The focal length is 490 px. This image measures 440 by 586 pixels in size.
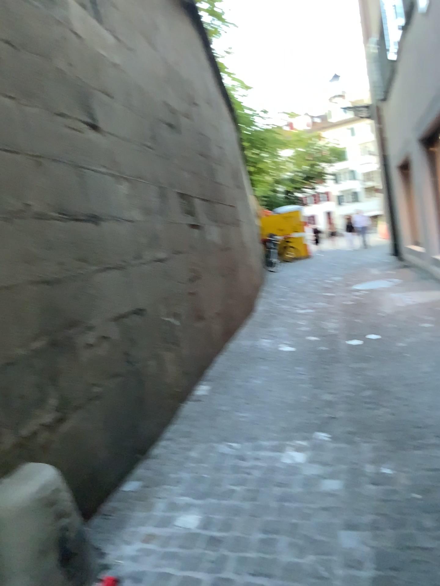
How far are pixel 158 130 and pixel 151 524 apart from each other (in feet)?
9.12

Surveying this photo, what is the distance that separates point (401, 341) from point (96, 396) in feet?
8.99

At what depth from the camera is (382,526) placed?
6.30 feet

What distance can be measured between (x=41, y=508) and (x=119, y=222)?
1638 mm

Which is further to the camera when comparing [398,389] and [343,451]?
[398,389]

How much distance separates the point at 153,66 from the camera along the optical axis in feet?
13.6

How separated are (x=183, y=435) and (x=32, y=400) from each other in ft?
3.61

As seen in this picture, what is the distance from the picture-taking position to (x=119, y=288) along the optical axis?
2.78 meters

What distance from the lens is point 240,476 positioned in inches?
97.6

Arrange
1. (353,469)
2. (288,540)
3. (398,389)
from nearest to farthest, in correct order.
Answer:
(288,540), (353,469), (398,389)

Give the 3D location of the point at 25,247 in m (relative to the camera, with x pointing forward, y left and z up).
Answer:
(2.33, 0.93, 0.19)

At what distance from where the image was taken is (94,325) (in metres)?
2.57

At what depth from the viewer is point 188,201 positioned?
13.4 ft

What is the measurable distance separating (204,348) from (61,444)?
73.5 inches

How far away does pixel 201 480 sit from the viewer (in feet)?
8.17

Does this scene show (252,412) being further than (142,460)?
Yes

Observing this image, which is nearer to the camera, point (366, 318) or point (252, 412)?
point (252, 412)

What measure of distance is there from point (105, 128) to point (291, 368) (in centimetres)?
234

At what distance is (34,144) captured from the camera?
2.41 m

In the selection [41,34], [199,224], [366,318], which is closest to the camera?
[41,34]

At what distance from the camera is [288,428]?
2.95 meters

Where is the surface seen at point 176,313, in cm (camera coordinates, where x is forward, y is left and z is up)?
(346, 30, -19)

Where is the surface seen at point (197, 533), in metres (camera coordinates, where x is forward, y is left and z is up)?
(2.06, 0.09, -1.05)
